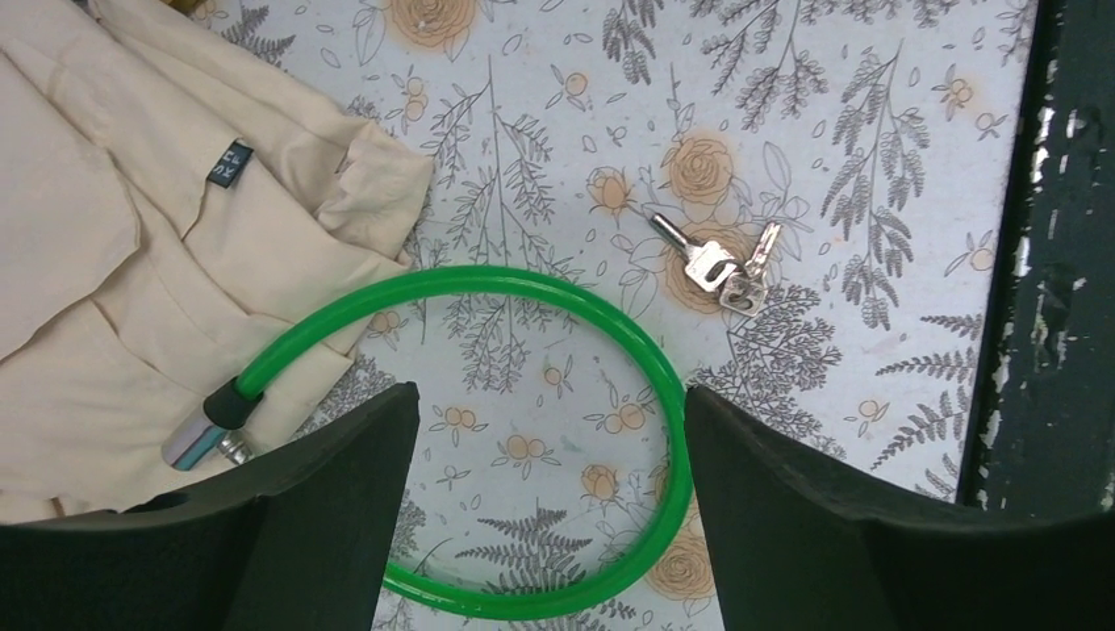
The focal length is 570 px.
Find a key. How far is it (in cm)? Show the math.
Location: (710, 262)
Edge pixels: (652, 215), (726, 281)
Span in pixels = √((726 - 652)² + (281 - 215)²) = 99 px
True span ≈ 4.2 cm
Distance = focal length · true span / span in pixels = 570 · 4.2 / 99 = 24.2 cm
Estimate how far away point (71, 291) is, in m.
0.248
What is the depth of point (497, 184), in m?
0.260
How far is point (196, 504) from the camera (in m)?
0.071
